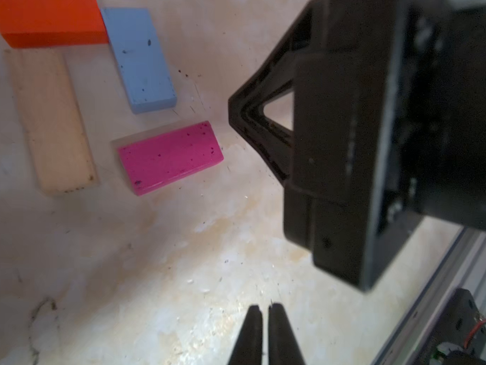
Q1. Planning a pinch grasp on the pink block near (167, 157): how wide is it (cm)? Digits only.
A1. 2.9

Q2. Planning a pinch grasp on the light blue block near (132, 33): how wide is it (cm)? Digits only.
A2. 2.8

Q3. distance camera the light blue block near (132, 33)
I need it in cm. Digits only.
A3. 15.3

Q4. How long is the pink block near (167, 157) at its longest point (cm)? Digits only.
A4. 5.9

